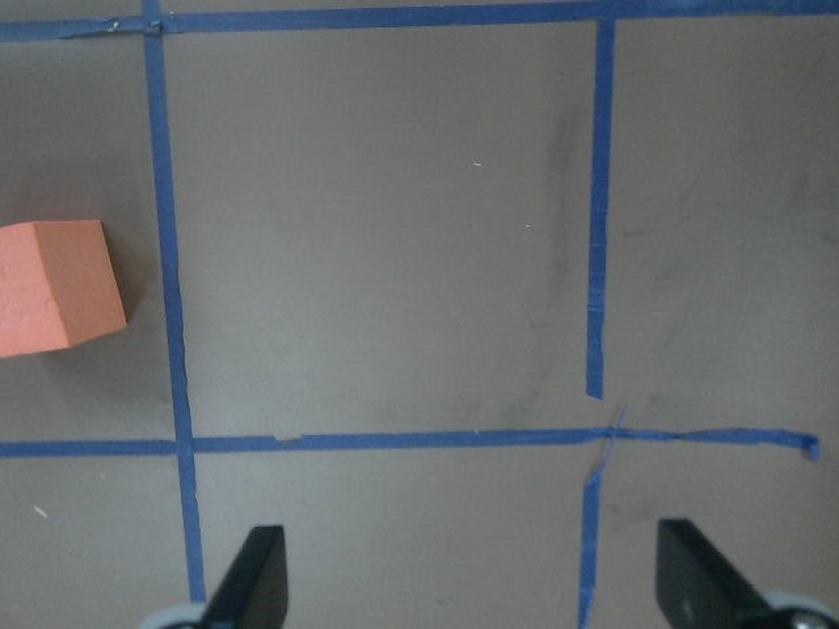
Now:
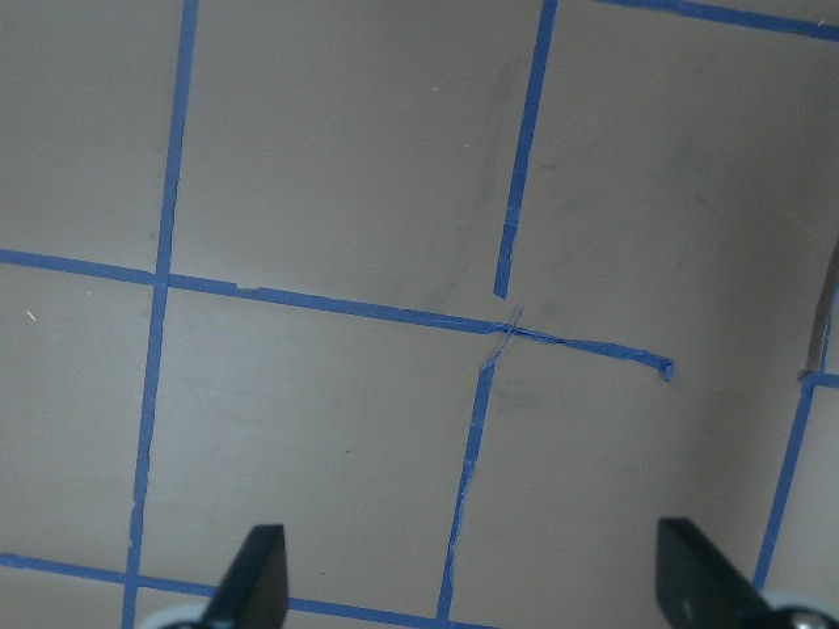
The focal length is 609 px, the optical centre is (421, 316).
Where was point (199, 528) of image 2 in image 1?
out of view
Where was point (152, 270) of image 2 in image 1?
[172, 438]
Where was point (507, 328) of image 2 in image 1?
[610, 432]
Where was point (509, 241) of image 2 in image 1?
[596, 331]
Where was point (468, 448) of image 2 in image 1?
[583, 577]
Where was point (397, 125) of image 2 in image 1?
[437, 215]
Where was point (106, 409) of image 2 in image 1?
[150, 601]
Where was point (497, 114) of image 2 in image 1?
[559, 180]
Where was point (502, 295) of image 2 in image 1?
[598, 395]
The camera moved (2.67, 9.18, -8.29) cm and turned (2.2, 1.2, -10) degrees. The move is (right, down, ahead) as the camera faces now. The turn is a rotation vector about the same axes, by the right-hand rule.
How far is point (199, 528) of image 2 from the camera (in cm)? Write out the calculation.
In image 1: out of view, so can't triangulate
Depth ≈ 46.8 cm
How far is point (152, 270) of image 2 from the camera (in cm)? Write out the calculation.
In image 1: (172, 438)
Lens distortion: small
Without the rotation = (172, 438) rotated by (-2.2, -1.2, 10) degrees = (135, 417)
Disparity in y = 417 - 270 = 147 px
Pixels from centre = 417 - 316 = 101 px
Depth = (focal length · move down - pixels from centre · move ahead) / disparity = (609 · 9.18 - 101 · (-8.29)) / 147 = (5590.62 - (-837.29)) / 147 = 6427.91 / 147 = 43.7 cm
